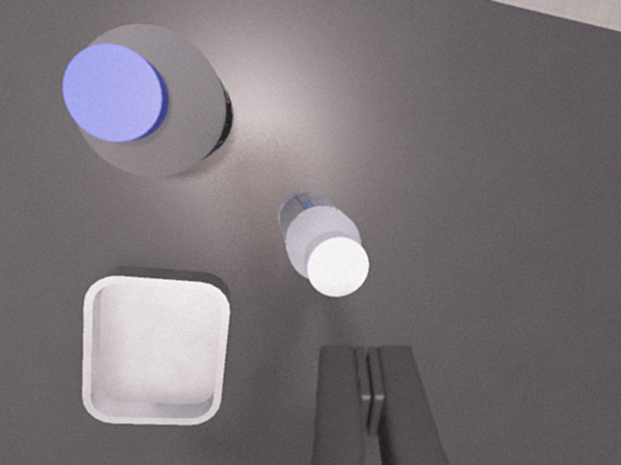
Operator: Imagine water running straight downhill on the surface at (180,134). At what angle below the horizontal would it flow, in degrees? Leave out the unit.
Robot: 60
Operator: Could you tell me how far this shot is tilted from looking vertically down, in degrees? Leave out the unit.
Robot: 16
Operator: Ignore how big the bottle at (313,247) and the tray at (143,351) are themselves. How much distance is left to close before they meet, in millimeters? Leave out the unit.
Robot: 60
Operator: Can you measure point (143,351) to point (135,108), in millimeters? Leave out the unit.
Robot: 243
